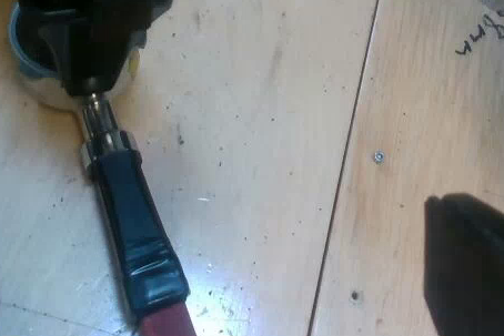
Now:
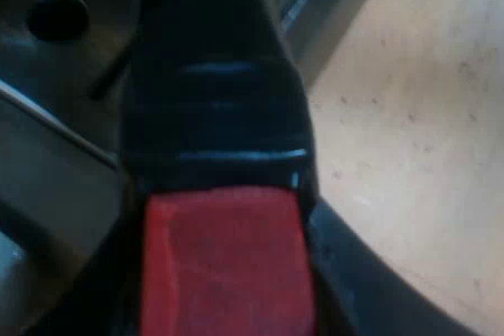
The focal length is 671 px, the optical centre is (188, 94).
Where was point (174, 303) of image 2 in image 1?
out of view
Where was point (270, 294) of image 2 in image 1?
out of view
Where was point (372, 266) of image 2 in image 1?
on the gripper
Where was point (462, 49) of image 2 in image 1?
out of view
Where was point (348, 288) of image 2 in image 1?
on the gripper
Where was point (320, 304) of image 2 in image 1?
on the gripper
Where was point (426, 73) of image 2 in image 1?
out of view
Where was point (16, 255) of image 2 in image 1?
out of view
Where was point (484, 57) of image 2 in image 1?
out of view
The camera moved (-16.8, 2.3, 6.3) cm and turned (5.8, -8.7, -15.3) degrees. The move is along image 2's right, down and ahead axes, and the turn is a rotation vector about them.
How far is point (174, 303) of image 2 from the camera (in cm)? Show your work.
Match in image 1: out of view, so can't triangulate
Estimated depth: about 8.0 cm
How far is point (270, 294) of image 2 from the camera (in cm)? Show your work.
Match in image 1: out of view, so can't triangulate
Estimated depth: about 8.1 cm
